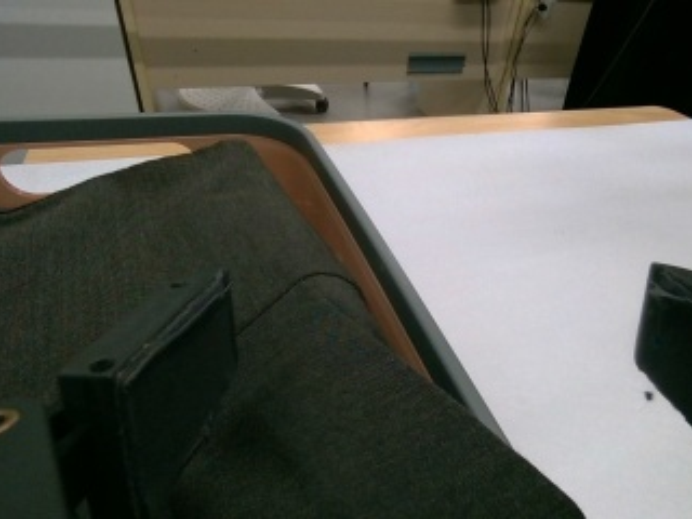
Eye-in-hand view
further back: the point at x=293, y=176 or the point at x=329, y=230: The point at x=293, y=176.
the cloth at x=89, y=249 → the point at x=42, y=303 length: 28mm.
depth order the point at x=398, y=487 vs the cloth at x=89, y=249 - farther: The cloth at x=89, y=249.
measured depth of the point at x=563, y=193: 384mm.
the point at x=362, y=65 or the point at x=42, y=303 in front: The point at x=42, y=303.
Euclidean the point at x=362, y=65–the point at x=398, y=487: 1530mm.
